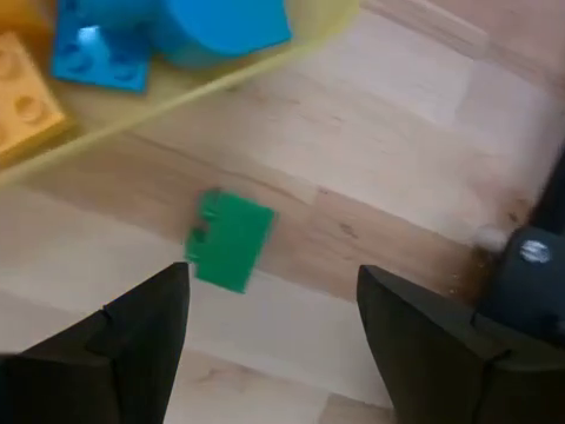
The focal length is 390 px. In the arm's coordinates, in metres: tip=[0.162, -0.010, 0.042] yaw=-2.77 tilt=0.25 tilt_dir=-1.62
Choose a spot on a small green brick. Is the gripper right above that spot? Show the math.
Small green brick: at (230, 240)
Going straight down, the gripper lands at: (262, 257)
Error right in the picture ~ -0.011 m
Error up in the picture ~ 0.007 m
Picture right, in the arm's axes = (cos(yaw), sin(yaw)) = (cos(-2.77), sin(-2.77)) = (-0.932, -0.363)
Picture up, in the arm's axes = (-sin(yaw), cos(yaw)) = (0.363, -0.932)
Move = error right * picture right + error up * picture up = -0.011 * (-0.932, -0.363) + 0.007 * (0.363, -0.932) = (0.013, -0.003) m
Goal = tip + move = (0.162, -0.010) + (0.013, -0.003) = (0.175, -0.013) m
Distance to move = sqrt(0.013**2 + (-0.003)**2) = 0.013 m
Lined up (within 0.02 m)? 0.013 < 0.02, so yes
